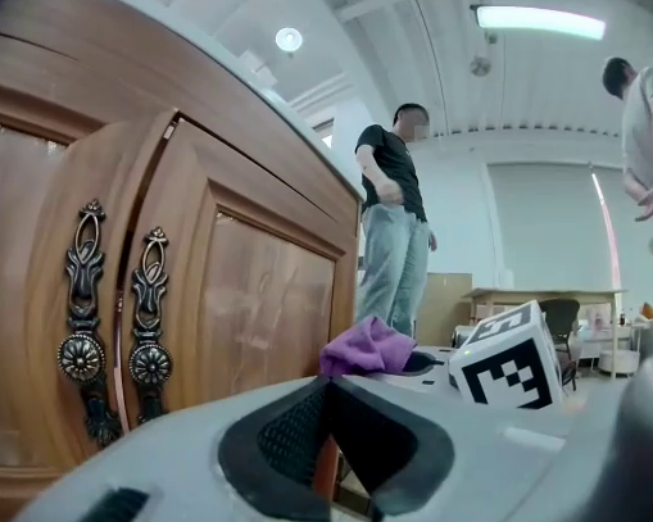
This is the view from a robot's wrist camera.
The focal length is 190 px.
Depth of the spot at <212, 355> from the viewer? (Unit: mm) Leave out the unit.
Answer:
120
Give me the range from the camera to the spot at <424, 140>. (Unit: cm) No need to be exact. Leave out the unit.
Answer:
247
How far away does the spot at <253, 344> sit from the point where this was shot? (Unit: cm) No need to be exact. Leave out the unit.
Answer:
15
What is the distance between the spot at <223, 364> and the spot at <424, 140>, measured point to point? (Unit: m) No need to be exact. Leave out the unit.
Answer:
3.35
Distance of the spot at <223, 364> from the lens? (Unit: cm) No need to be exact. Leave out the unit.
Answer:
13
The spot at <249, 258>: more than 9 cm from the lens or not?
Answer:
yep
